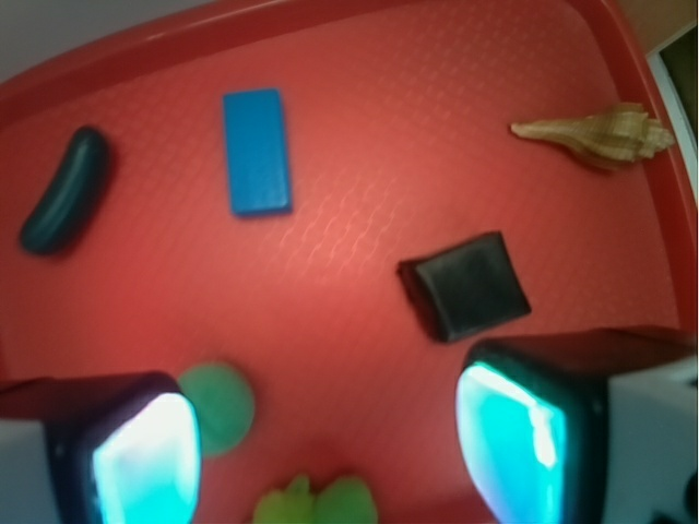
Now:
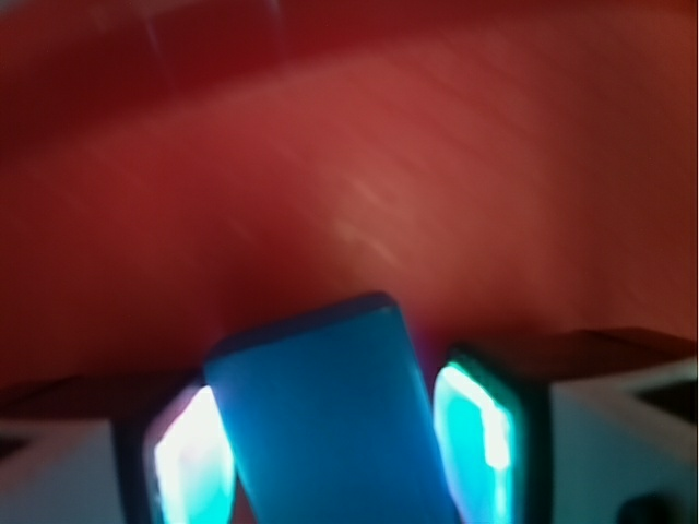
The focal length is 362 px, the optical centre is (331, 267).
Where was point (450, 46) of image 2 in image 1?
[318, 42]
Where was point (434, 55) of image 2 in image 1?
[312, 44]
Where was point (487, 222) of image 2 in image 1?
[329, 98]
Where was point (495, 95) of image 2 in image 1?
[334, 57]
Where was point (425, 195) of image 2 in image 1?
[306, 88]
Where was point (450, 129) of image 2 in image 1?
[316, 67]
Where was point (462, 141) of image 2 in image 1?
[321, 71]
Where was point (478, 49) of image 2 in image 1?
[328, 42]
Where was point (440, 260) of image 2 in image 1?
[311, 110]
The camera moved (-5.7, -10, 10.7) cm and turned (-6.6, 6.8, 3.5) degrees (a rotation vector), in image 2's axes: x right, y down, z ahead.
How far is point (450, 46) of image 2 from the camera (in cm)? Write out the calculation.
In image 1: (318, 42)
Lens distortion: too large to triangulate
Depth by eye ≈ 6.2 cm
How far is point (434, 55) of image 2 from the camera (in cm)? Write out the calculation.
In image 1: (312, 44)
Lens distortion: too large to triangulate
Depth by eye ≈ 6.1 cm
